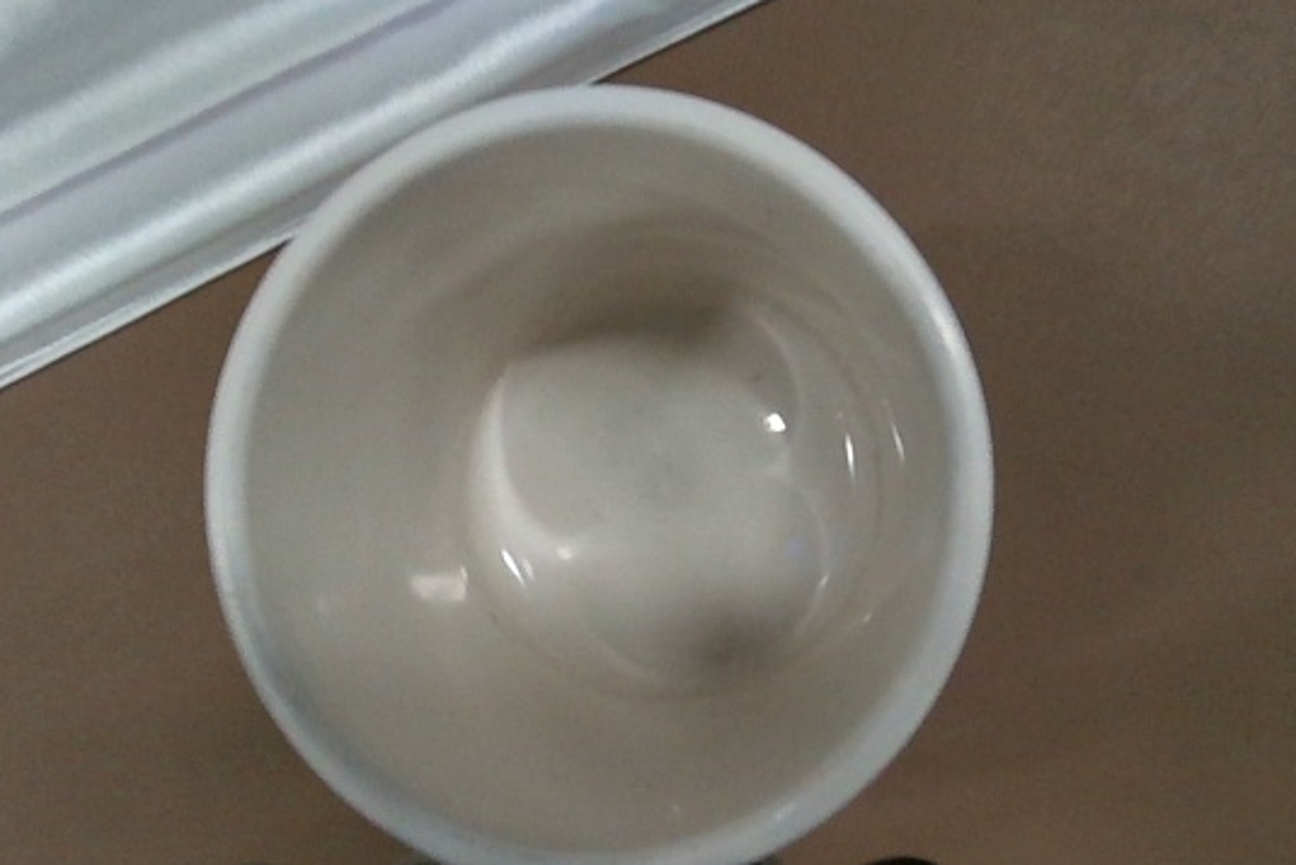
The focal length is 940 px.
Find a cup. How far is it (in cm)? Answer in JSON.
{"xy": [601, 459], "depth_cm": 18.9}
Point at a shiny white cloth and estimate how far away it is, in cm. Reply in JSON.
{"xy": [134, 71], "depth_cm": 24.1}
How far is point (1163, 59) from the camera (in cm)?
20.0
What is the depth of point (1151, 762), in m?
0.21
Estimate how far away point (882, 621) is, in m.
0.13
